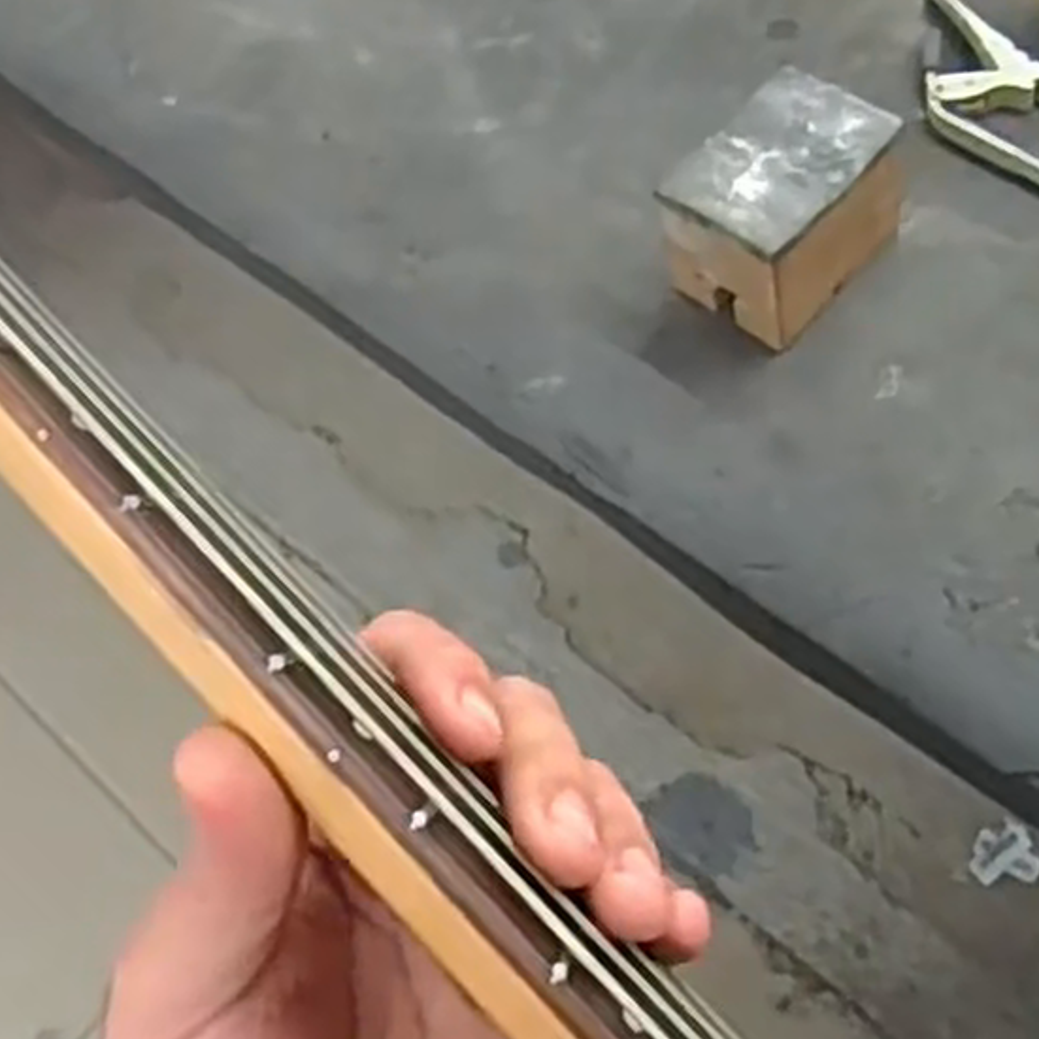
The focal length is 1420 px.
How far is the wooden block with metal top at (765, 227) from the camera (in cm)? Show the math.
Edge pixels: (875, 104), (690, 303)
Actual span ≈ 9.3 cm
Span in the image = √((875 − 690)² + (303 − 104)²) = 272 px
Distance = focal length × actual span ÷ span in the image = 1420 × 9.3 ÷ 272 = 48.6 cm
